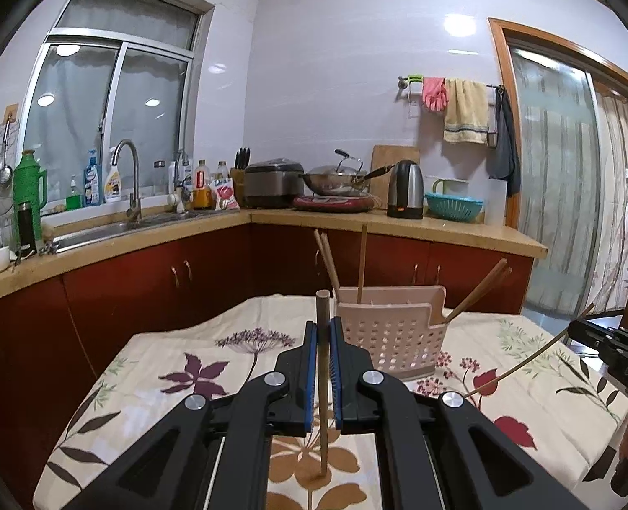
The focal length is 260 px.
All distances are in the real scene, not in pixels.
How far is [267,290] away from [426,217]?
76.4cm

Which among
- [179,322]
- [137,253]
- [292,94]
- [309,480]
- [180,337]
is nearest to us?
[309,480]

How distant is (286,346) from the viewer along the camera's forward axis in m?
0.479

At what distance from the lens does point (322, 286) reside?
97.6 centimetres

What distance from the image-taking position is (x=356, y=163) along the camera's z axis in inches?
40.46

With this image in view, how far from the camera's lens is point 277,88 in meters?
1.473

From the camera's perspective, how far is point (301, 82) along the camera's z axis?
1390mm

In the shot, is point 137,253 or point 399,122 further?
point 399,122

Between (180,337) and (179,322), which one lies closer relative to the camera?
(180,337)

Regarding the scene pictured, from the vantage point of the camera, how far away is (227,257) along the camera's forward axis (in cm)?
97.7

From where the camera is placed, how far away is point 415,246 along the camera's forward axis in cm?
78.2

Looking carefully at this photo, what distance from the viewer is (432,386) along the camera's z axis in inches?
13.83

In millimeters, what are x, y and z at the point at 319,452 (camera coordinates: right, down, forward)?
(4, 242, 247)

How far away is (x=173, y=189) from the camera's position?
121.9 centimetres

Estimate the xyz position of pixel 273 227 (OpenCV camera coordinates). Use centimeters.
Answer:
(-16.3, -11.3, 102.8)

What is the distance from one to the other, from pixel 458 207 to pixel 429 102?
0.551 m

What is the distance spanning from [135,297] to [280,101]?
4.833 ft

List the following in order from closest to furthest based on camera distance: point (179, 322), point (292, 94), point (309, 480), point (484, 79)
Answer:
point (309, 480) → point (179, 322) → point (484, 79) → point (292, 94)

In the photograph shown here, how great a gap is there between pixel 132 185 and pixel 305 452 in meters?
1.385

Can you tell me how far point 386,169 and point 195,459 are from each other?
99.3 centimetres

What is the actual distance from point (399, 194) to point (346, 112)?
0.742 meters

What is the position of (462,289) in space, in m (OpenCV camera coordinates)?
(0.489, 0.111, 0.741)

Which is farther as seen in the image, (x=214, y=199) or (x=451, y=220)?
(x=214, y=199)
